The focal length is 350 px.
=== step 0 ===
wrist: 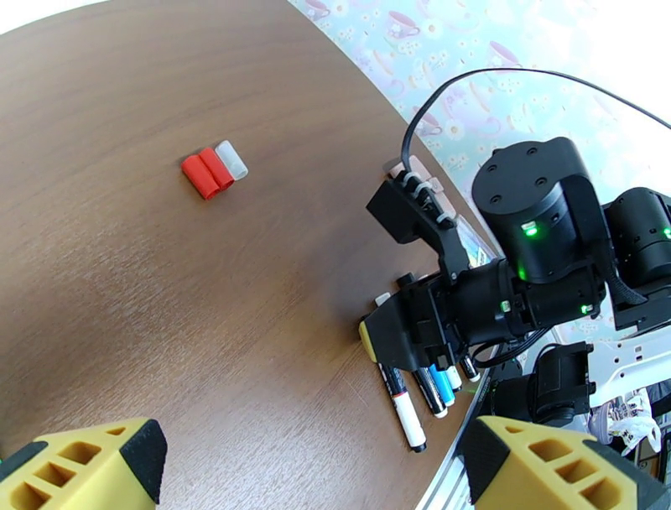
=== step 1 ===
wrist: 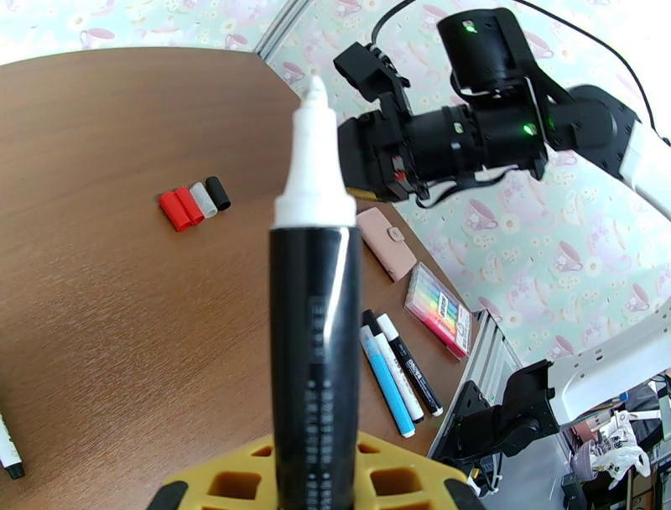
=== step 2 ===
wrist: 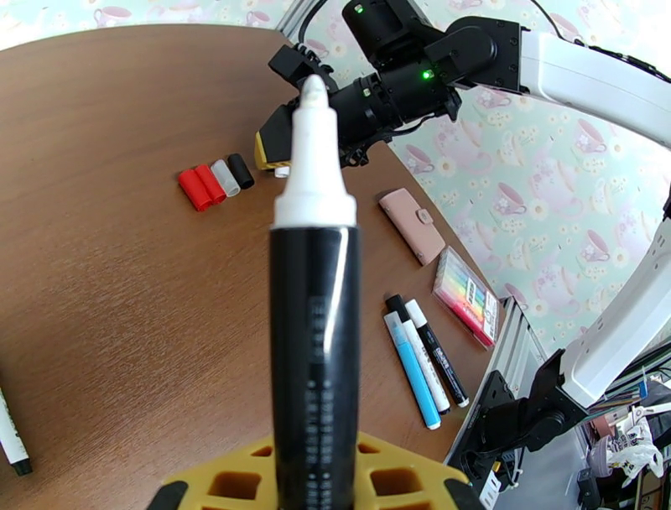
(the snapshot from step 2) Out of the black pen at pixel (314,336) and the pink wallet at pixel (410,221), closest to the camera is the black pen.
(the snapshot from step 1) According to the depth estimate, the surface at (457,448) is 35.8 centimetres from the camera.
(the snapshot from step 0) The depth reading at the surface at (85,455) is 6.3 centimetres.
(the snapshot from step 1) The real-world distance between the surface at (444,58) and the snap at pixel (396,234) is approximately 34.5 centimetres.
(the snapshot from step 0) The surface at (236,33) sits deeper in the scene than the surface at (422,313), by 15.3 centimetres.
